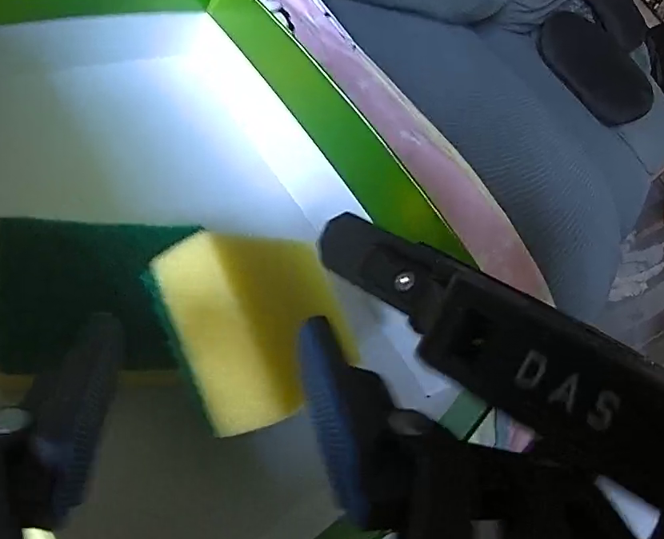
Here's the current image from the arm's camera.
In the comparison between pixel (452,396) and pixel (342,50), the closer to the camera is pixel (452,396).
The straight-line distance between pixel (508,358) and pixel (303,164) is 205 mm.
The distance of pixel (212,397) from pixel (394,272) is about 66 mm.
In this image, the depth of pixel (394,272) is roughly 129 mm.
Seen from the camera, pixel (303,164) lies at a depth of 269 mm.
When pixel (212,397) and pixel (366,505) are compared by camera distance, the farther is pixel (212,397).
